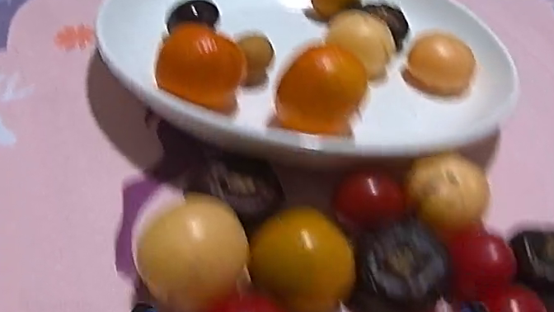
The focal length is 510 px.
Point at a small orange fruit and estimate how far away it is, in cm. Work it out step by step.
Pixel: (199, 63)
Endpoints: (159, 49), (243, 80)
Span in pixels = √((243 - 159)² + (80 - 49)²) = 90 px
Actual span ≈ 4.3 cm
Distance = focal length · actual span / span in pixels = 510 · 4.3 / 90 = 24.4 cm
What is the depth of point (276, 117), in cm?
26.1
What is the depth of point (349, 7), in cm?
34.2
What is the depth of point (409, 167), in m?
0.222
